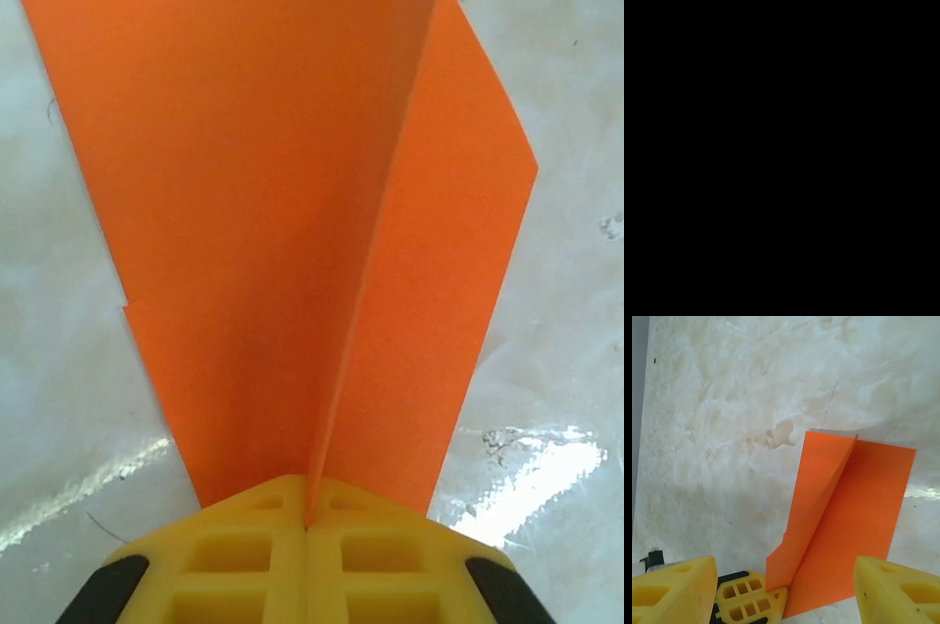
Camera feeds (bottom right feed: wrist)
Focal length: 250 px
Q1. the paper seen at <855, 509> or the surface at <810, 450> nearer to camera
A1. The paper seen at <855, 509>.

Q2. Can you tell me whether the surface at <732, 328> or the surface at <641, 499> is closer to the camera?
A2. That's the surface at <732, 328>.

Q3. Depth to the surface at <833, 354>, please.
A3. The surface at <833, 354> sits about 21.4 cm away.

